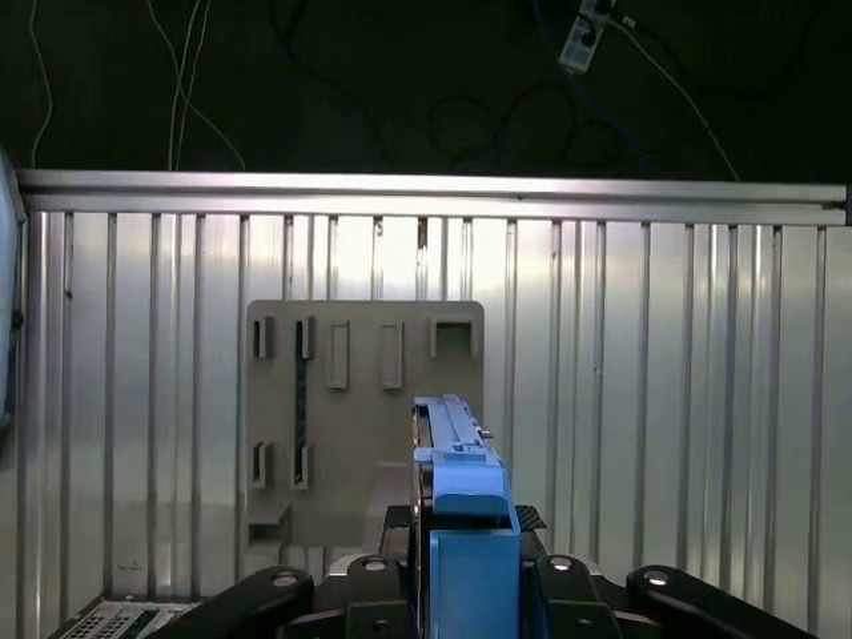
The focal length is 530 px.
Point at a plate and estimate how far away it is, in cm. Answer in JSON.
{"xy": [366, 398], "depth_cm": 46.0}
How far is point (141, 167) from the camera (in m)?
1.32
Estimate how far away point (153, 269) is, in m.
0.47
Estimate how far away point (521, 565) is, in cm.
12.2
